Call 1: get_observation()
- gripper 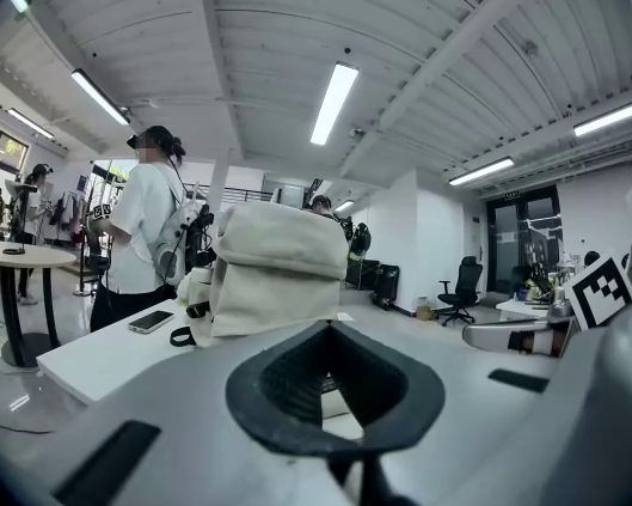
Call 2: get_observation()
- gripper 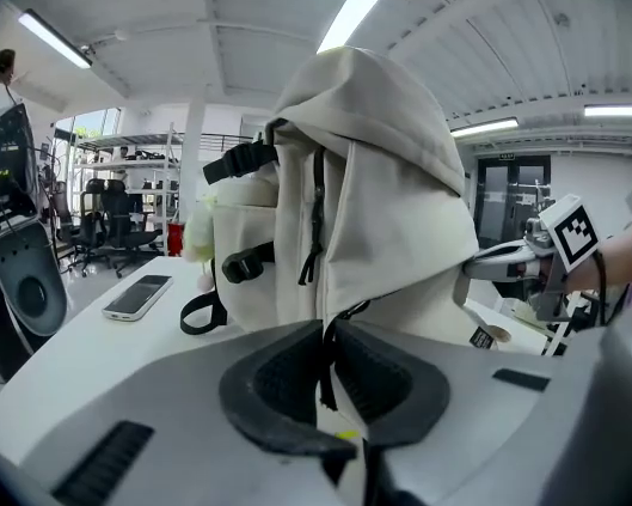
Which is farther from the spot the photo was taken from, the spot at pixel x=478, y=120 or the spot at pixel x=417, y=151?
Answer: the spot at pixel x=478, y=120
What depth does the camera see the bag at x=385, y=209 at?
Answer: 14 centimeters
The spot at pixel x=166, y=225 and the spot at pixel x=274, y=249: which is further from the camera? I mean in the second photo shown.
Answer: the spot at pixel x=166, y=225
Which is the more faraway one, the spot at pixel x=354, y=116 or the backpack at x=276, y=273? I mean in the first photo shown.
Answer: the spot at pixel x=354, y=116
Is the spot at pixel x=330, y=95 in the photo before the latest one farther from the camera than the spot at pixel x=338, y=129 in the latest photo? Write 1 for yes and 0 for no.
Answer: 1
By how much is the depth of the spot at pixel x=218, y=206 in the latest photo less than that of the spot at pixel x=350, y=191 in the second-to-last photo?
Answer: 467 centimeters
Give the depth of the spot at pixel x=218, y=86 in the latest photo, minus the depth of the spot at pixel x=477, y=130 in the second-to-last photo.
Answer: 30 centimeters
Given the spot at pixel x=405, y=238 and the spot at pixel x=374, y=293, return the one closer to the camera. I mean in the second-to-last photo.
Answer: the spot at pixel x=405, y=238
